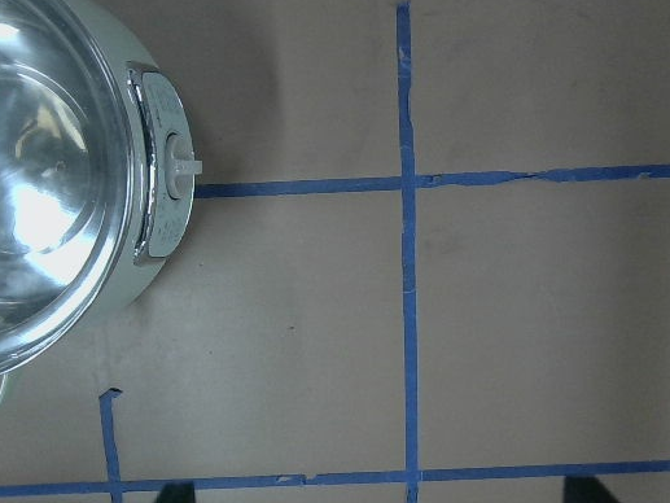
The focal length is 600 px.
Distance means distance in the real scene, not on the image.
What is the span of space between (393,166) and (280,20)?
0.133 metres

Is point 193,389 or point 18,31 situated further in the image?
point 193,389

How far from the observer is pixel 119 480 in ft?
1.597

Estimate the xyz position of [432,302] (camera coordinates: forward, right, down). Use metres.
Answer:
(0.467, 0.076, 0.040)

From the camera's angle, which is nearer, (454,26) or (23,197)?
(23,197)

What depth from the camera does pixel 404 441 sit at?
482mm

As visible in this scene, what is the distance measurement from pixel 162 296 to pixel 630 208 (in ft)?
1.200

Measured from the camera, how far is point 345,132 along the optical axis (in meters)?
0.449

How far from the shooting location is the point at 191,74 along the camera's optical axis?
1.454ft

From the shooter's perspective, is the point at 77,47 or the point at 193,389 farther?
the point at 193,389

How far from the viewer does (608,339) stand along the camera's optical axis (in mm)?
471

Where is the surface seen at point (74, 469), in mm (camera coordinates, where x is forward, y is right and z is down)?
(485, -214, 179)

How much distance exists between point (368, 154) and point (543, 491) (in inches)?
12.23

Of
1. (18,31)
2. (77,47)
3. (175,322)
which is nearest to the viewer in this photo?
(77,47)

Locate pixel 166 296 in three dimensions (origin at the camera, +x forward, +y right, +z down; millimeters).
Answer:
(466, -131, 35)

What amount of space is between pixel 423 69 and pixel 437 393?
0.820 feet

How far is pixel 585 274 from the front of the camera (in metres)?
0.464

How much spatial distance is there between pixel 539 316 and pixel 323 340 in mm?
171

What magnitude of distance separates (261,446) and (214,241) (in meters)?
0.171

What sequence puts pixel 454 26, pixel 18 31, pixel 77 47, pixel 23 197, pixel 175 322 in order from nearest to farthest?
pixel 77 47 → pixel 18 31 → pixel 23 197 → pixel 454 26 → pixel 175 322

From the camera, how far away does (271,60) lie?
1.450ft

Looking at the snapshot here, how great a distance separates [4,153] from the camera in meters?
0.406

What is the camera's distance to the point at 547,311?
1.534ft
